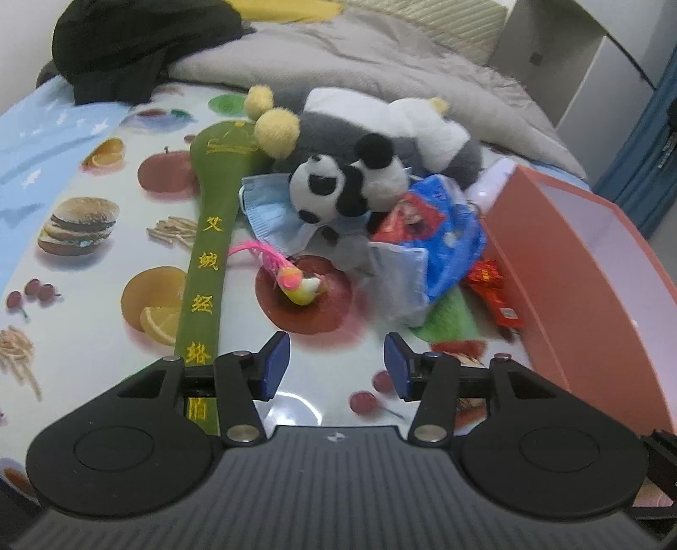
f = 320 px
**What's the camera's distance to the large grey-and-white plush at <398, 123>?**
13.4 inches

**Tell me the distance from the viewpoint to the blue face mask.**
11.9 inches

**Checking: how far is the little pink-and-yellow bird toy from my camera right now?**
9.6 inches

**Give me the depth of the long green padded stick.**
9.1 inches

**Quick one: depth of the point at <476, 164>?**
14.9 inches

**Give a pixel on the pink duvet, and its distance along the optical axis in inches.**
no pink duvet visible

